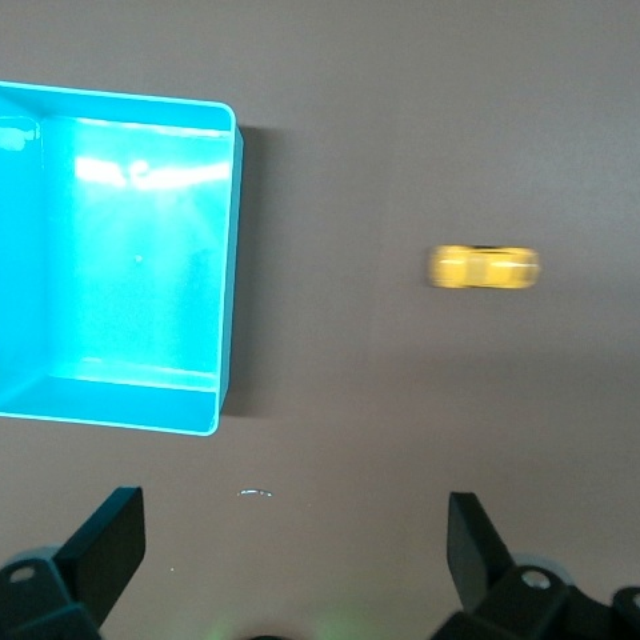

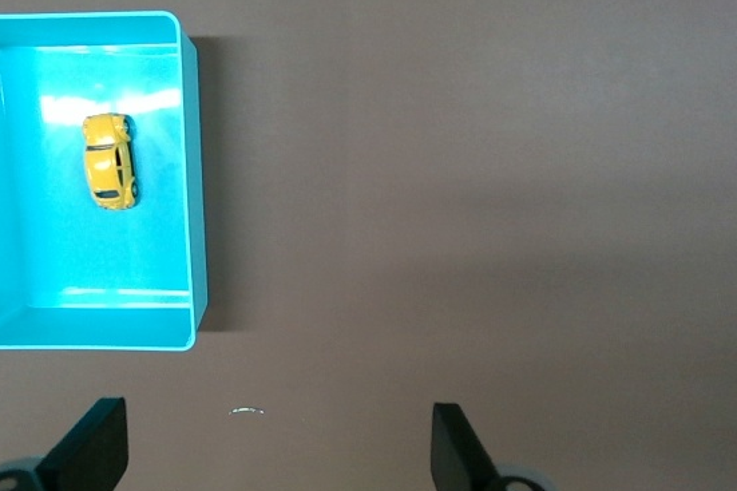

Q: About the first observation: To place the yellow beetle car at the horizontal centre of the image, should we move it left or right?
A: left
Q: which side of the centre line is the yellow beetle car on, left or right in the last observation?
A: left
